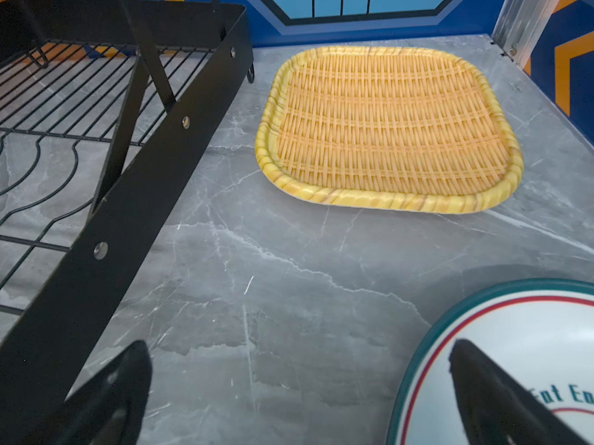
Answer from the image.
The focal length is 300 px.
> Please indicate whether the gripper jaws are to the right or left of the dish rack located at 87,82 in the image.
right
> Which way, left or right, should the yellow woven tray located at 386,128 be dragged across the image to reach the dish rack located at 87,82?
left
